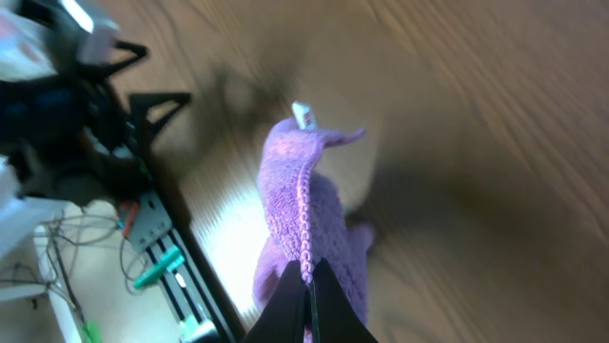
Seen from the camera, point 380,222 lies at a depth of 36.8 cm.
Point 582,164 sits 32.6 cm from the camera.
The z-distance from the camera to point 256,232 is 40.6 cm.
